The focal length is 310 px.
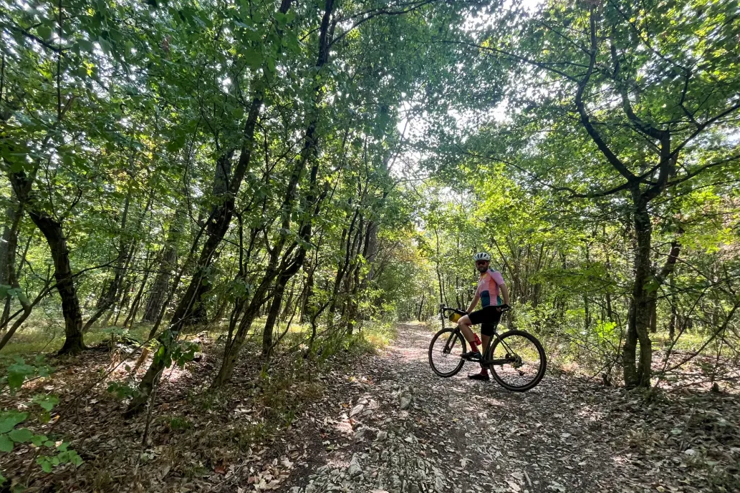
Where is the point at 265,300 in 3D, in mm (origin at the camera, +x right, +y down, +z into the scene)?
(-1634, 849, 4818)

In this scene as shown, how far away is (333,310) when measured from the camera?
7664mm

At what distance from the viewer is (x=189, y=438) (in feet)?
12.1

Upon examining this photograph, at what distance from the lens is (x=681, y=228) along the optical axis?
15.4 ft

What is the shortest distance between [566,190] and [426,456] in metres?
5.48

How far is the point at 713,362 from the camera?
5.47 meters

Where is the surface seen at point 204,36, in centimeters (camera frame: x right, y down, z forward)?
(-173, -220, 322)

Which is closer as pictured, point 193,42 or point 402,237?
point 193,42

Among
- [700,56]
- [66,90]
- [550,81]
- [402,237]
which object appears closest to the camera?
[66,90]

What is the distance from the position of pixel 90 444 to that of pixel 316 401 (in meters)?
2.78

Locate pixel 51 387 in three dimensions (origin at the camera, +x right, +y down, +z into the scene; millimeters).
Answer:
(-5008, 2220, 4854)

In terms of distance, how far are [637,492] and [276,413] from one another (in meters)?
4.12

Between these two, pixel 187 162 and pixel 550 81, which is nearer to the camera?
pixel 187 162

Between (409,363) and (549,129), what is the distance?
21.4 ft

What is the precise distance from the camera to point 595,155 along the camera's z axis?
22.8ft

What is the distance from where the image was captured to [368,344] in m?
9.46

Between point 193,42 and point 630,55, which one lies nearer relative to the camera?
point 193,42

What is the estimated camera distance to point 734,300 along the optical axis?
3.85 metres

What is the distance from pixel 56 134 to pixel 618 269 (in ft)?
25.9

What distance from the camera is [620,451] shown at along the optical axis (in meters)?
3.65

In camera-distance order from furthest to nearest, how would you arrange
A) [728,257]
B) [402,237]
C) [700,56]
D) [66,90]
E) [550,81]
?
1. [402,237]
2. [550,81]
3. [728,257]
4. [700,56]
5. [66,90]

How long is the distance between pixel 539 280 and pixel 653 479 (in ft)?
10.6

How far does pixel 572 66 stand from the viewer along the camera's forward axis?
583 cm
